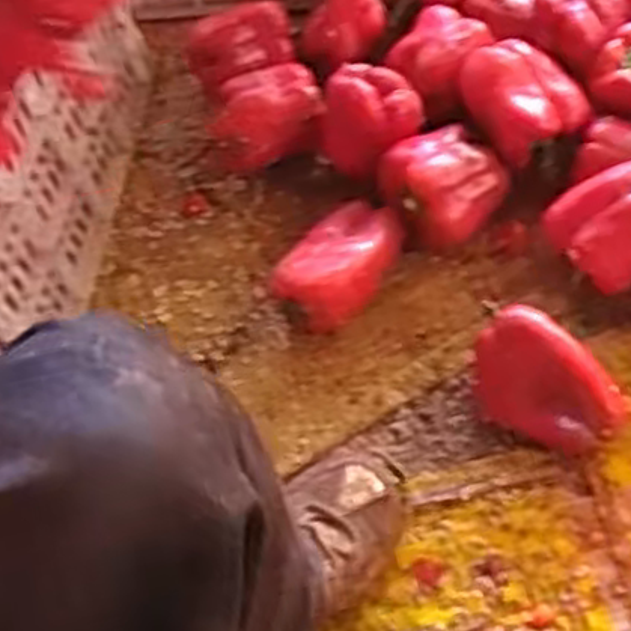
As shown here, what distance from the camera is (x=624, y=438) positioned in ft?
2.77

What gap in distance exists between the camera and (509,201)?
3.106 feet

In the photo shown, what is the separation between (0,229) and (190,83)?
0.34m

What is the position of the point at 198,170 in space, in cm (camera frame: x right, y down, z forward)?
(-11.3, -14.2, 102.5)

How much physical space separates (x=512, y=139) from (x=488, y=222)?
3.22 inches

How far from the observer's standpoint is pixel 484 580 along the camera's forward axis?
0.81 m

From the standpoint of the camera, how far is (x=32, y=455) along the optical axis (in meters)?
0.36

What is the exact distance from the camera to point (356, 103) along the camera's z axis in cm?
92.1

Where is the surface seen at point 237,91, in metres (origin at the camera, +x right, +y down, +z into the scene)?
(-0.072, -0.209, 0.967)

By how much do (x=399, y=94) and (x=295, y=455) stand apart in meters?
0.32

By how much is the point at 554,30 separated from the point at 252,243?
339mm

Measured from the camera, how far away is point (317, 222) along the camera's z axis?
95.8cm

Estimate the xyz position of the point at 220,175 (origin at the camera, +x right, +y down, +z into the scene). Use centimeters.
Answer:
(-9.0, -13.6, 101.6)

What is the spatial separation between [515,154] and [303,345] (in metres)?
0.25

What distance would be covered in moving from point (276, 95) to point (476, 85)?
0.612ft

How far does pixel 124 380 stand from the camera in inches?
14.63

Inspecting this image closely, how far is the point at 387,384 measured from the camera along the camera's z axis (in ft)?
2.94

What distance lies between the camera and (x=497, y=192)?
0.91 m
